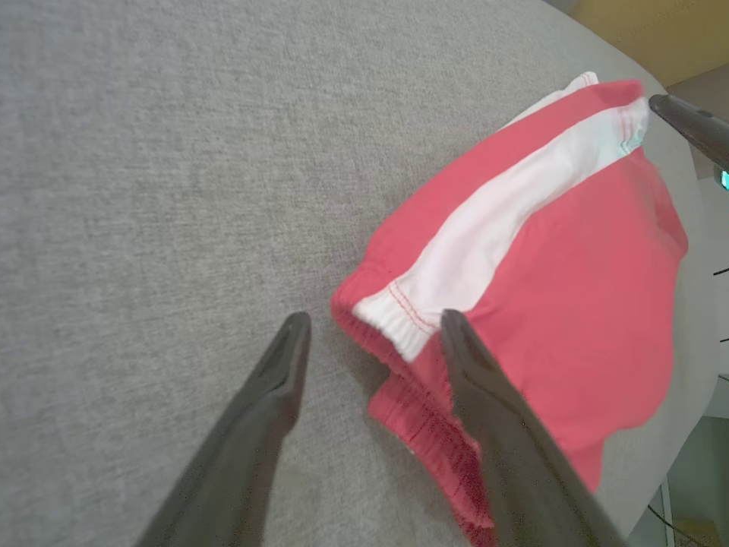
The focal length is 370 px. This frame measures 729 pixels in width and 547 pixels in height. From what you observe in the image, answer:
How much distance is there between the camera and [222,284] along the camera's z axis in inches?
4.52

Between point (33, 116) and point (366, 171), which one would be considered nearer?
point (33, 116)

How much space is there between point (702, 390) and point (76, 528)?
63.2cm

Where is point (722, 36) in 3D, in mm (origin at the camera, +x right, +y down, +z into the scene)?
(546, -363, 533)

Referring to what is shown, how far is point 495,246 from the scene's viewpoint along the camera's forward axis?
5.98 inches

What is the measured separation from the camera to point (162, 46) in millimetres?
117

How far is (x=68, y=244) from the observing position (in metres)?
0.096

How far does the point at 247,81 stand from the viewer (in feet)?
0.430

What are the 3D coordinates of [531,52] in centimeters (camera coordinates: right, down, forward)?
(11.6, -15.4, 25.7)

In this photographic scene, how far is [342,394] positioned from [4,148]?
0.387 ft

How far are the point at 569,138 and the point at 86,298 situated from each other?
8.92 inches

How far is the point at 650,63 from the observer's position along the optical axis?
0.592 metres

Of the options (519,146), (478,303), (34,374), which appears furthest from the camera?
(519,146)

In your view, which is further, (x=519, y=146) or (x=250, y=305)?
(x=519, y=146)

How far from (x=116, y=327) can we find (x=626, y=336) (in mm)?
242

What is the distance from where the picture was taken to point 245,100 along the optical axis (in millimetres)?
129

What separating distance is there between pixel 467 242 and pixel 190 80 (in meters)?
0.109

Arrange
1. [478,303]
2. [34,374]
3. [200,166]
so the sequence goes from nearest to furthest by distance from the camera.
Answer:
[34,374], [200,166], [478,303]

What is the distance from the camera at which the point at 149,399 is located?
0.100 meters

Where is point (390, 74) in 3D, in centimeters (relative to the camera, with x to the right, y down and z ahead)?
(1.2, -9.0, 17.0)

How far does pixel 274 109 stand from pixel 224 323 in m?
0.077

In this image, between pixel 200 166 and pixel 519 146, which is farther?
pixel 519 146

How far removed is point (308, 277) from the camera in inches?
5.16
